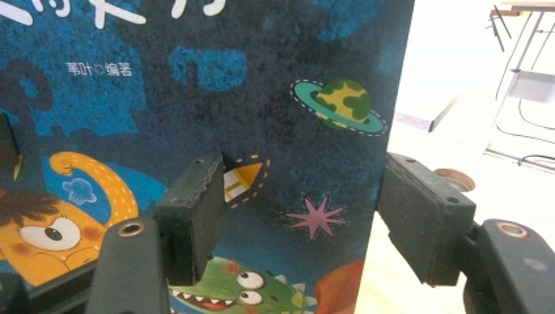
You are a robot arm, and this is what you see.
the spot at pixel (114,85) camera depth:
0.095 meters.
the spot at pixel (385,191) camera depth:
0.092 meters.
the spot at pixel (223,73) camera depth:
0.087 meters.
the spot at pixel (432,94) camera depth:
1.707 meters.
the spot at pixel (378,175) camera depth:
0.089 meters.
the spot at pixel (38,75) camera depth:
0.100 meters.
